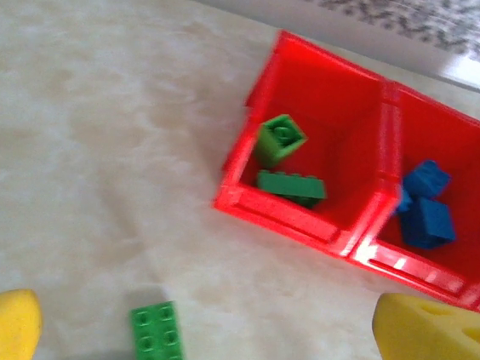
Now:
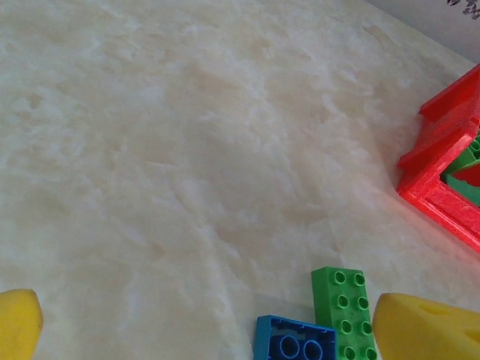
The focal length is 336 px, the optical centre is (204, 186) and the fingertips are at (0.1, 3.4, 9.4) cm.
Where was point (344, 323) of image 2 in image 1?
out of view
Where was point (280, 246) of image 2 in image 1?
[90, 296]
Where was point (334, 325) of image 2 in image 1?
out of view
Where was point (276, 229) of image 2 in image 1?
[84, 279]
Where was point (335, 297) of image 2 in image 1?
[140, 341]
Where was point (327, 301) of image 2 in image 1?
[134, 347]
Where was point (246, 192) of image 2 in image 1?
[48, 249]
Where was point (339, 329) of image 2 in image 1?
out of view
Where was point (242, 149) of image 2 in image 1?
[41, 202]
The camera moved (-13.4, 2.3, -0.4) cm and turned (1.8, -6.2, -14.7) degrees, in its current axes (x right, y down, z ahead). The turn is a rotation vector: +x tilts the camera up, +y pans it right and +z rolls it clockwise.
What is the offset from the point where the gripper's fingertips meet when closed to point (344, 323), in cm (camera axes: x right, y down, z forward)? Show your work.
In image 1: out of view, so can't triangulate
Depth by eye ≈ 22.1 cm
Right of the camera = (x - centre x) × depth / focal length = (344 - 204) × 22.1 / 336 = 9.2 cm
Down from the camera = (y - centre y) × depth / focal length = (323 - 186) × 22.1 / 336 = 9.0 cm
From the fingertips = (right, down, depth) - fingertips = (9.2, 9.0, 22.1) - (0.1, 3.4, 9.4) = (9.1, 5.6, 12.7) cm
If I closed now, would that point be between the fingertips? no
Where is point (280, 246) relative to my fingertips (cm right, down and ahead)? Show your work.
In image 1: (90, 296)
Lens distortion: small
Corrected for the turn = (90, 296) rotated by (-1.8, 6.2, 14.7) degrees = (103, 276)
Parallax in x = 103 - 280 = -177 px
Pixels from centre = 103 - 204 = -101 px
Depth = (focal length × move right - pixels from centre × move ahead) / parallax = (336 × (-13.4) - (-101) × (-0.4)) / (-177) = (-4502.4 - 40.4) / (-177) = -4542.8 / (-177) = 25.7 cm
Right of the camera = (x - centre x) × depth / focal length = (280 - 204) × 25.7 / 336 = 5.8 cm
Down from the camera = (y - centre y) × depth / focal length = (246 - 186) × 25.7 / 336 = 4.6 cm
From the fingertips = (right, down, depth) - fingertips = (5.8, 4.6, 25.7) - (0.1, 3.4, 9.4) = (5.7, 1.2, 16.3) cm
If I closed now, would that point be between the fingertips? no
